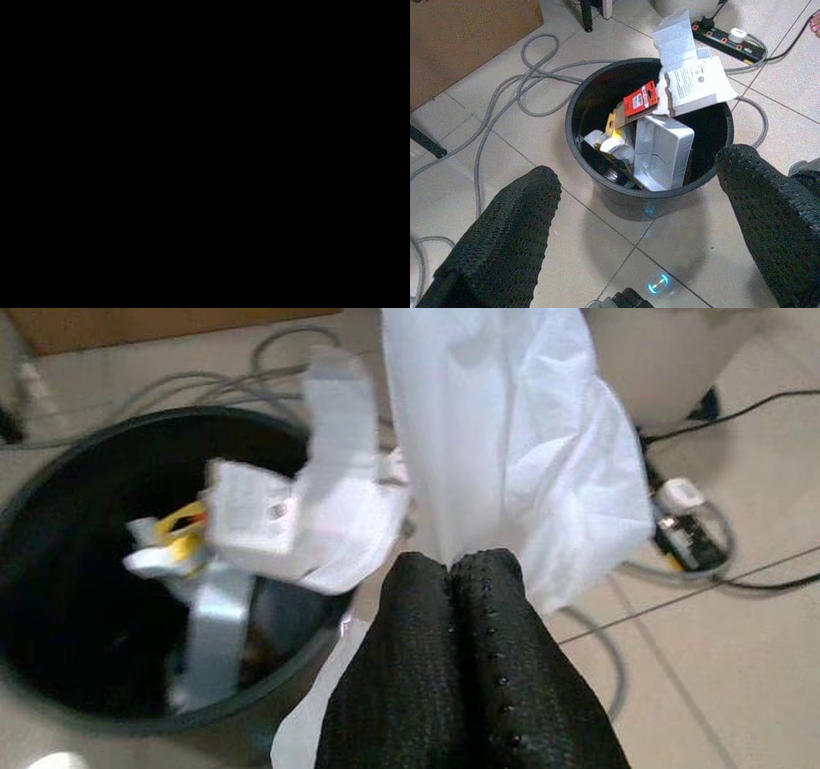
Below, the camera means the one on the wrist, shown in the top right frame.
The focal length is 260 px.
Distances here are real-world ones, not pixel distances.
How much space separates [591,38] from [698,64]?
0.511m

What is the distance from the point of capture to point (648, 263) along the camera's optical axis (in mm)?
517

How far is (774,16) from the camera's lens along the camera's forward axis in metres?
0.874

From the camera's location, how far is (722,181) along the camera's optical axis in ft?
0.320

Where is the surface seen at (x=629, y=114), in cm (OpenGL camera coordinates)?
(1.8, 6.2, -42.8)

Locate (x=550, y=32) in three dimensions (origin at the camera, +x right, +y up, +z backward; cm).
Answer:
(-21.8, 38.5, -83.2)

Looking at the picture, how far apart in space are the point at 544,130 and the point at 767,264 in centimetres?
64.5

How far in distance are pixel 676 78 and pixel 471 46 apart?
62.2 cm

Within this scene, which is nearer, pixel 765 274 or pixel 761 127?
pixel 765 274

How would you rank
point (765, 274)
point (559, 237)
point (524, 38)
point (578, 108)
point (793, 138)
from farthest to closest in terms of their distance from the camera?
point (524, 38)
point (793, 138)
point (559, 237)
point (578, 108)
point (765, 274)

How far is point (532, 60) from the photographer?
77.7 cm

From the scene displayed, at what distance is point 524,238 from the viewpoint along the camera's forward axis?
7.1cm

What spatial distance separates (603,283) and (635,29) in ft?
2.418

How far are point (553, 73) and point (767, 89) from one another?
0.614 m

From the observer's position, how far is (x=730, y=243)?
1.750 ft

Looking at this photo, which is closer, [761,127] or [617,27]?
[761,127]

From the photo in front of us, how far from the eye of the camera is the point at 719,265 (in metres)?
0.515

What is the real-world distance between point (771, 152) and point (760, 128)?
0.238 feet

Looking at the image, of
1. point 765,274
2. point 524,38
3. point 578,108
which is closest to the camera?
point 765,274

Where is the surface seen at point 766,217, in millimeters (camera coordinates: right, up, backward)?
(41, -18, -71)

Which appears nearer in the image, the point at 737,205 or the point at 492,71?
the point at 737,205

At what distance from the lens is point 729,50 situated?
0.787 meters

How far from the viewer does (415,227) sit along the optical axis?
0.550 metres
